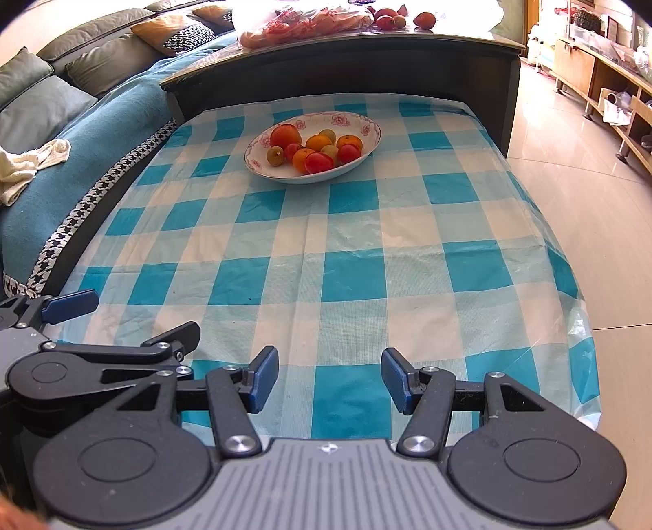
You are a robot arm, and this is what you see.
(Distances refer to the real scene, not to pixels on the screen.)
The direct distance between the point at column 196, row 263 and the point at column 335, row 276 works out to 156mm.
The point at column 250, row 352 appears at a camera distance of 239mm.
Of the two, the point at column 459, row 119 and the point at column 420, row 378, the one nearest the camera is the point at column 420, row 378.
